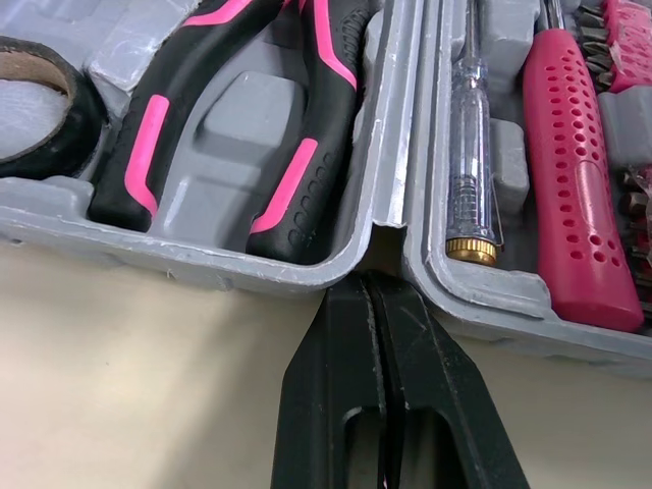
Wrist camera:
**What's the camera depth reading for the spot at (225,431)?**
0.088 m

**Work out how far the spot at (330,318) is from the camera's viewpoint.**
0.069 m

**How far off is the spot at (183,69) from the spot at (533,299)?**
0.094 m

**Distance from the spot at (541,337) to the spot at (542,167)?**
0.047 m

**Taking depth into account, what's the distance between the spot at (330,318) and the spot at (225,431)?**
0.042 m

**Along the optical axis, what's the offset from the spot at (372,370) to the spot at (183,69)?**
0.034 m

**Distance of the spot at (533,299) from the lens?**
0.080 m

